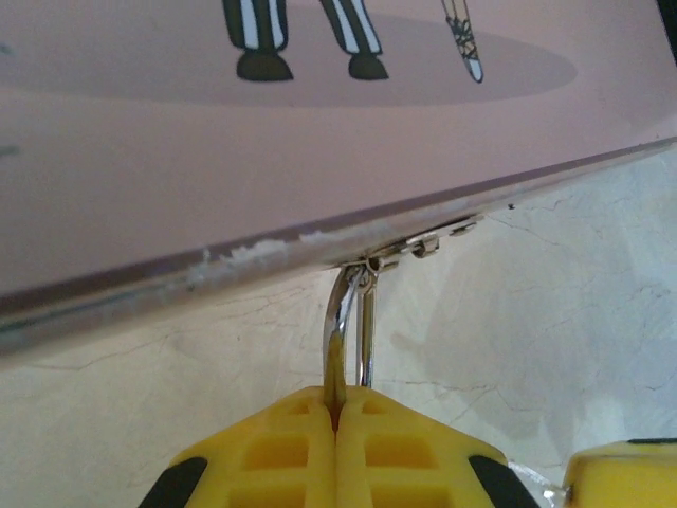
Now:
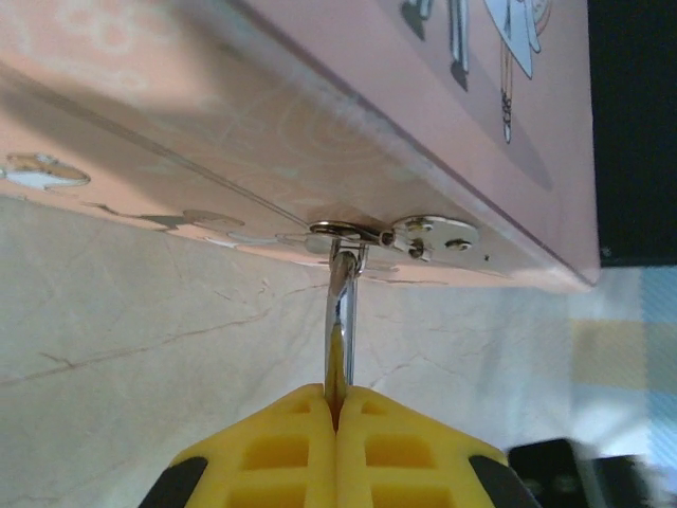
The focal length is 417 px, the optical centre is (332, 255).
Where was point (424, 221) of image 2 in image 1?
moved
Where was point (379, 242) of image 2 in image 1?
moved
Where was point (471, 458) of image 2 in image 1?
on the gripper
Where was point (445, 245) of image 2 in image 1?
moved
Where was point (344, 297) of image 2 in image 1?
moved
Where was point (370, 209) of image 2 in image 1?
moved
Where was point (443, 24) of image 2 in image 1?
moved
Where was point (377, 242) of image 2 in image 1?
moved
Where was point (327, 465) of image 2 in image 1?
on the gripper
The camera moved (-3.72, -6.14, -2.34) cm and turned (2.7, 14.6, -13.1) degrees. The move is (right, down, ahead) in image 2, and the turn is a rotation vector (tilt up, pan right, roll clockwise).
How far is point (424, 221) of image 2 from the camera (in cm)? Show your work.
In image 1: it moved, so can't triangulate
Depth by eye ≈ 7.4 cm
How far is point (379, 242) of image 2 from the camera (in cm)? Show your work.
In image 1: it moved, so can't triangulate
Depth by eye ≈ 8.8 cm
